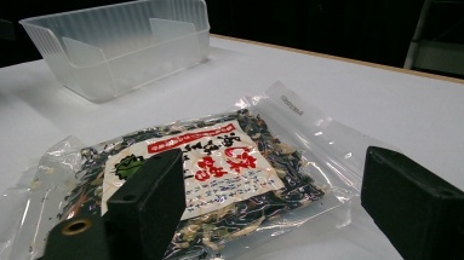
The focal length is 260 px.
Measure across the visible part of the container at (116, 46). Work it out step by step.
Physical size ~ 23.1 cm
Edges: (47, 63), (208, 37)
Apparent size = sqrt((208 - 47)**2 + (63 - 37)**2) = 163 px
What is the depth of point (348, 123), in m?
0.271
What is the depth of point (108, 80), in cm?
33.5
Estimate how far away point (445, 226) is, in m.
0.067
